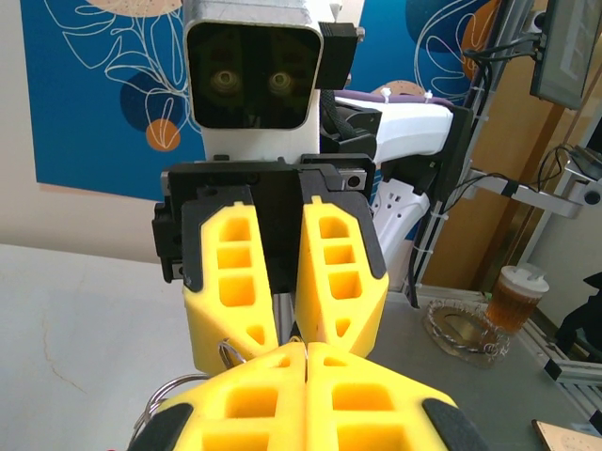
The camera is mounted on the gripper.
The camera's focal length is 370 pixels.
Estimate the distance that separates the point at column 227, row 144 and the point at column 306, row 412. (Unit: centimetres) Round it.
12 cm
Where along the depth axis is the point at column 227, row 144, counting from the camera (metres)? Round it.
0.16 m
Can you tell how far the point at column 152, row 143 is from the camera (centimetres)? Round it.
69 cm
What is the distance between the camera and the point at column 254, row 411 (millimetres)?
75 mm
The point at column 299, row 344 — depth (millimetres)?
89 mm
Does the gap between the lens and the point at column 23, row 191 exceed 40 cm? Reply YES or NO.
YES
